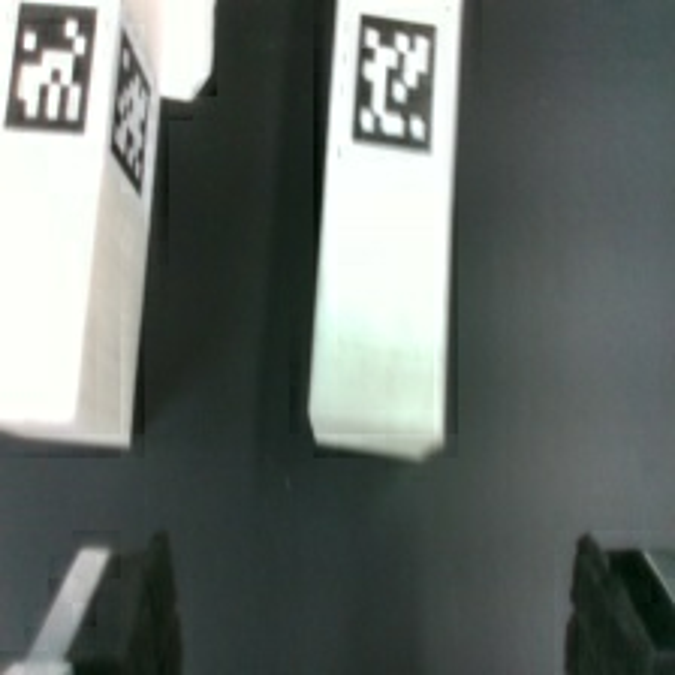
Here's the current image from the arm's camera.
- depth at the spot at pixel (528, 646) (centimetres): 13.1
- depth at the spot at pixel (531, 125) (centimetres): 15.1
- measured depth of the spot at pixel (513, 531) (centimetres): 13.5
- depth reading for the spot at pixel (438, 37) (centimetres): 12.0
